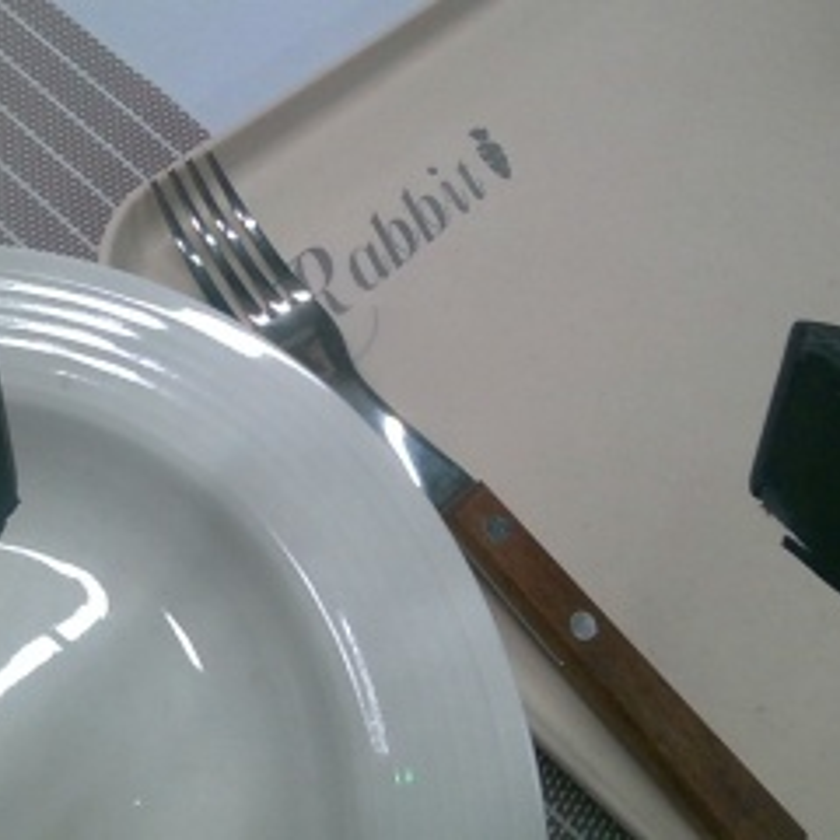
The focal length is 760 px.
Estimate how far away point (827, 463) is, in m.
0.077
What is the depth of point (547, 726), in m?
0.161
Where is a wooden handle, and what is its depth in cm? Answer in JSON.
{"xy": [628, 691], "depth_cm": 15.8}
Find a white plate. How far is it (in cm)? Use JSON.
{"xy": [208, 670], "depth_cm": 15.0}
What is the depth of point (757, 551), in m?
0.188
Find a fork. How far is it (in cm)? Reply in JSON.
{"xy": [246, 278], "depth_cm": 19.6}
